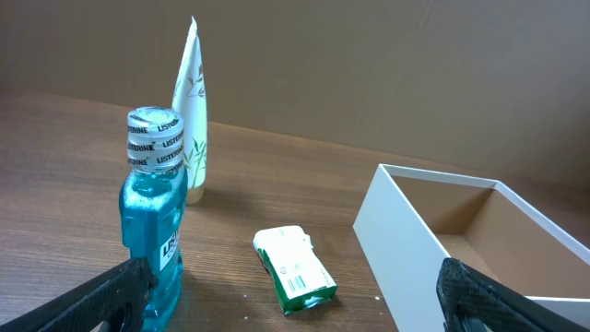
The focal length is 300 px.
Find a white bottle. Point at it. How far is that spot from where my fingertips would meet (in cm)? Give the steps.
Where the fingertips would meet: pixel (292, 272), depth ≈ 9.5 cm
White bottle: pixel (189, 100), depth ≈ 31.6 cm
Ahead = object depth − fingertip depth = 31.6 − 9.5 = 22.1 cm
Right of the fingertips ≈ -11.1 cm
Down from the fingertips ≈ -10.4 cm
Total distance = √(ahead² + right² + down²) = √(22.1² + (-11.1)² + (-10.4)²) = 26.8 cm
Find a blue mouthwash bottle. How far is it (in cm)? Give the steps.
Position in the image: (152, 196)
Edge pixels: (121, 217), (181, 220)
Size in the image = √((181 − 121)² + (220 − 217)²) = 60 px
Physical size ≈ 3.5 cm
Depth = focal length × physical size ÷ size in the image = 300 × 3.5 ÷ 60 = 17.5 cm
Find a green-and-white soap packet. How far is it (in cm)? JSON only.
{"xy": [306, 287], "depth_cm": 27.3}
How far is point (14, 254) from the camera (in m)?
0.27
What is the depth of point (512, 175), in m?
0.73
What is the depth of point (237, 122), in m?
0.60
